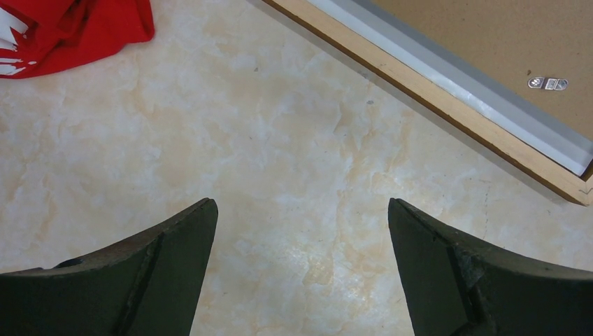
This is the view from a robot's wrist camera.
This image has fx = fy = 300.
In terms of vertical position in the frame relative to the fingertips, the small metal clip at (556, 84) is further up.
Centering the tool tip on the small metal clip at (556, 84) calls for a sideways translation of 20.5 centimetres to the right.
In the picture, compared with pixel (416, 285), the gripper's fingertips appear higher.
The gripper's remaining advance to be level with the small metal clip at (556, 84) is 12.5 centimetres.
